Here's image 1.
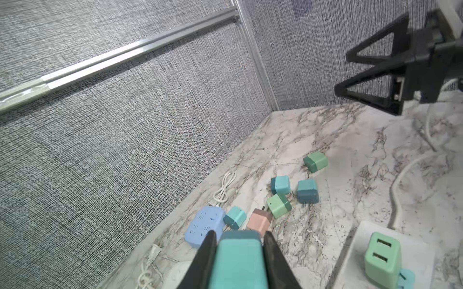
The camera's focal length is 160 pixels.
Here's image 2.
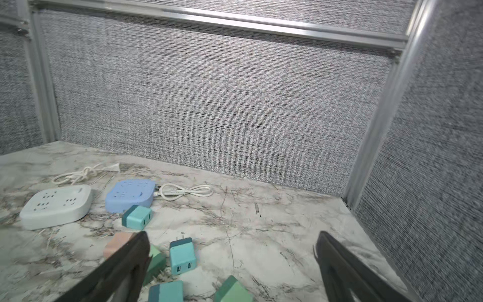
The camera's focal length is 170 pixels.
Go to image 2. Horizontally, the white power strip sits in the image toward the left.
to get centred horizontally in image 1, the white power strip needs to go left.
